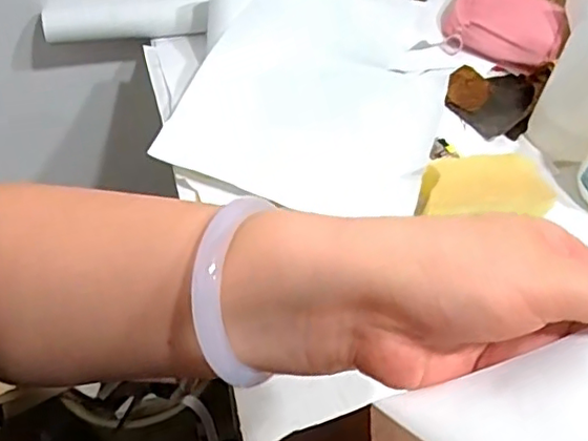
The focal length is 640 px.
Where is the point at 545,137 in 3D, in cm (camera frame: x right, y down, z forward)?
(24.9, -8.3, 64.0)

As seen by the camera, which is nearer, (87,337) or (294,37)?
(87,337)

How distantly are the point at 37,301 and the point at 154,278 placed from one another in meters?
0.066

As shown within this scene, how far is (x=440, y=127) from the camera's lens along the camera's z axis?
0.635 meters

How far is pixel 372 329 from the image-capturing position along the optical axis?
25.0 centimetres

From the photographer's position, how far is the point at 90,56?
75.1cm

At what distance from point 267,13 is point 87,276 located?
45.6 centimetres

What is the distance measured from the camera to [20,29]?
71.9cm

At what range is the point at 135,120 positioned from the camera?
81.2 centimetres

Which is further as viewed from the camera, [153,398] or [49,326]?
[153,398]

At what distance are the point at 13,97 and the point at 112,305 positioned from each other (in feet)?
1.887

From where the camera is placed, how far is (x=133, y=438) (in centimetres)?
92.3

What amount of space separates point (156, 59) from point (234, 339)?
50.4 cm

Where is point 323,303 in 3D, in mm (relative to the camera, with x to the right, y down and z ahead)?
(12, 33, 252)

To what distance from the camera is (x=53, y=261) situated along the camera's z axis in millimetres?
283

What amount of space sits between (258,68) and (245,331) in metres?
0.441

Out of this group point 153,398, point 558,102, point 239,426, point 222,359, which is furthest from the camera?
point 153,398

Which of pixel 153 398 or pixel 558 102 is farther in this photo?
pixel 153 398

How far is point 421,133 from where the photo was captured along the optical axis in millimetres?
637

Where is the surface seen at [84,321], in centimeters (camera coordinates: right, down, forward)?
(-9.8, 4.7, 29.4)

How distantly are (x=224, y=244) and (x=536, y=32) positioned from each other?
1.955 feet

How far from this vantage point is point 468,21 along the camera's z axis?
724 mm

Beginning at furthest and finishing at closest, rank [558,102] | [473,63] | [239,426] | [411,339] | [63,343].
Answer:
[473,63] > [558,102] > [239,426] > [63,343] > [411,339]
